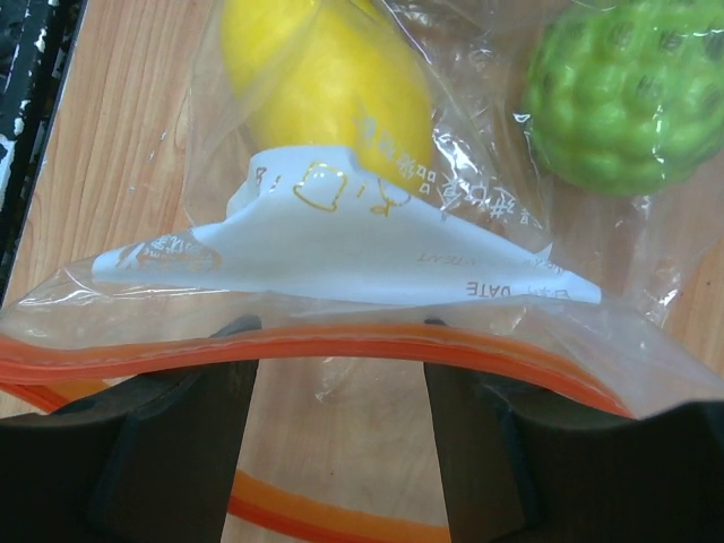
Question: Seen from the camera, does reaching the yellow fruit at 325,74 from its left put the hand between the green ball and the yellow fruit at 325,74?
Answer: no

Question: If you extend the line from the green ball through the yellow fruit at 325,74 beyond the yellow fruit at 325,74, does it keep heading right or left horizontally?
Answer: left

